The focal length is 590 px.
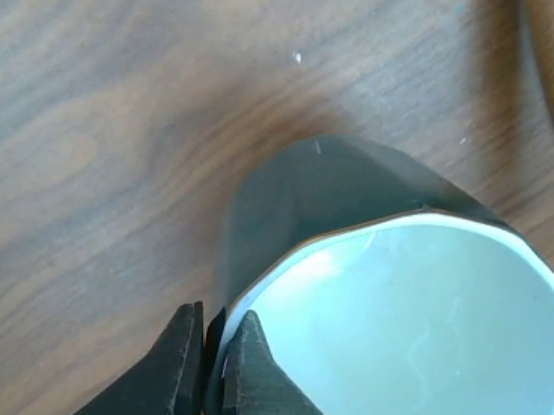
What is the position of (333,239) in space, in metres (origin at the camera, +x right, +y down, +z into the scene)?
(0.011, 0.006, 0.115)

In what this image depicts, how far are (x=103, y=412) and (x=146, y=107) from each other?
0.171 metres

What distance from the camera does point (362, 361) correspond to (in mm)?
176

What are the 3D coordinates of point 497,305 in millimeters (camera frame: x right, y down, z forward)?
(55, 25, 148)

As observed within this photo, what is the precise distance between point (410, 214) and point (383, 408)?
0.073 m

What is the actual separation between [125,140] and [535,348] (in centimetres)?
16.8

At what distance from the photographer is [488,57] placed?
242mm

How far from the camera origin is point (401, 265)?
17.9 centimetres

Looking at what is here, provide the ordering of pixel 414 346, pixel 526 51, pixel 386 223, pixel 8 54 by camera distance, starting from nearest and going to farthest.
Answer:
pixel 386 223 → pixel 414 346 → pixel 8 54 → pixel 526 51

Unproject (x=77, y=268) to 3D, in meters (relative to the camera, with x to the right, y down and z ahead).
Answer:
(-0.087, 0.026, 0.250)

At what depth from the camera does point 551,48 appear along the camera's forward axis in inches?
8.13

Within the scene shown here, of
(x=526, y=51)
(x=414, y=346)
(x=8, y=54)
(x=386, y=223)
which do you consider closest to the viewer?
(x=386, y=223)

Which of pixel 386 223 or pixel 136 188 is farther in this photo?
pixel 136 188

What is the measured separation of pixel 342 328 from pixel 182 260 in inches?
3.72

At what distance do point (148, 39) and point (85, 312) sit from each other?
121mm

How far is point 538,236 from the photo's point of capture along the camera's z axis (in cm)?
26.8

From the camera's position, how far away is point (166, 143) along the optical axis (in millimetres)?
239

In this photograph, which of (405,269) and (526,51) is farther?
(526,51)

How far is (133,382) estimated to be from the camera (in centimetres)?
9.2

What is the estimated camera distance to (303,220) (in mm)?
129

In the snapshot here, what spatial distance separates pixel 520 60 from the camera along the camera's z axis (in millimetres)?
244

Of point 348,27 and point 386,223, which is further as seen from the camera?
point 348,27

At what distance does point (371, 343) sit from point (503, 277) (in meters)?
0.051
